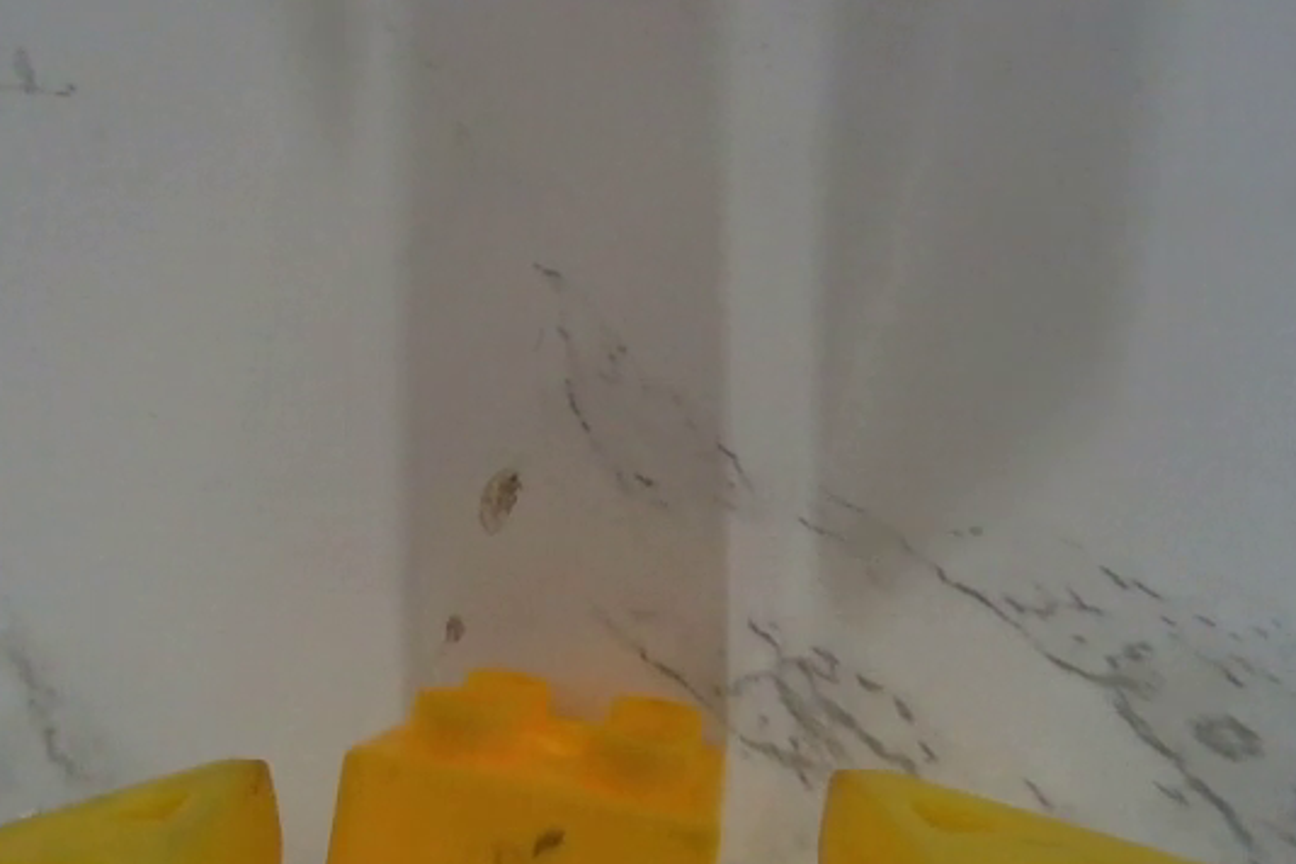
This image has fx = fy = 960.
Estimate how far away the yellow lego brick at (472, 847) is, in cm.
8.0
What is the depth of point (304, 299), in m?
0.121
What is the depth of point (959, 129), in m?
0.106
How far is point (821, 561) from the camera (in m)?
0.104
